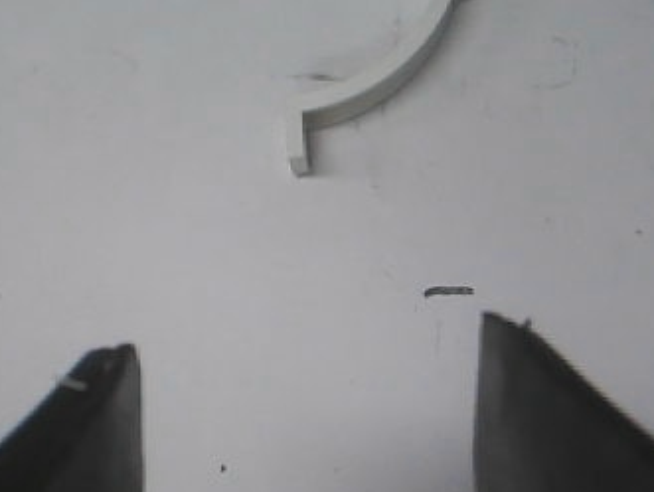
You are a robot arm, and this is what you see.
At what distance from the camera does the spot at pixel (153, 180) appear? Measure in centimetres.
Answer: Approx. 31.9 cm.
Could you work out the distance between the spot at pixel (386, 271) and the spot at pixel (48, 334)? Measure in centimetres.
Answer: Approx. 10.9 cm.
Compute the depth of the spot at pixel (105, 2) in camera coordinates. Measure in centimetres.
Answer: Approx. 33.1 cm.
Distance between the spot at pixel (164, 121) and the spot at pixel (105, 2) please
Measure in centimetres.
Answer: Approx. 4.9 cm.
